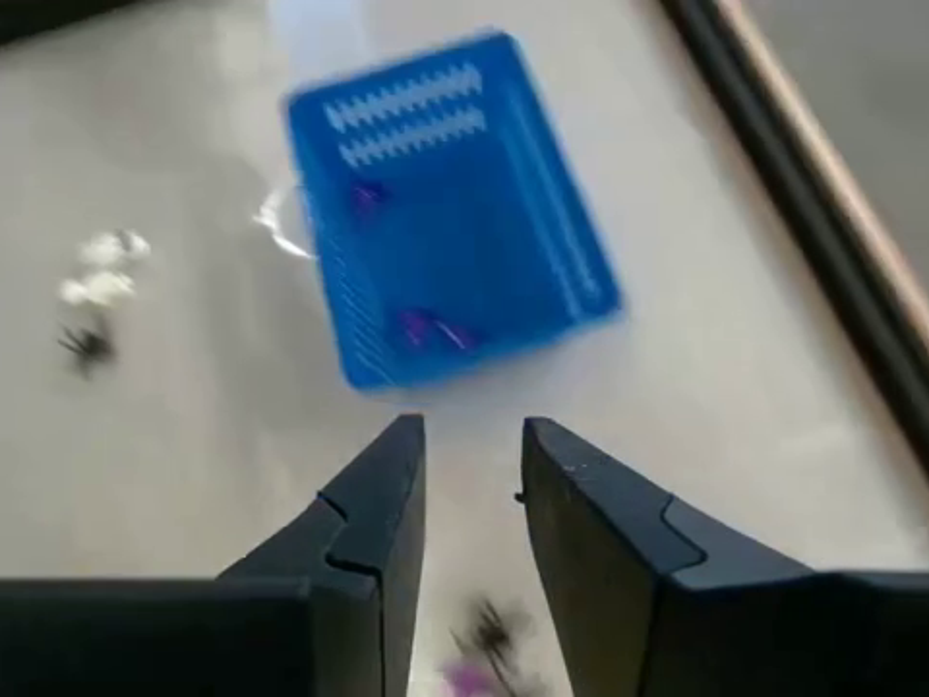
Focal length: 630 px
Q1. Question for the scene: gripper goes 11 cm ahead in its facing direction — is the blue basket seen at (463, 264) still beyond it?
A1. yes

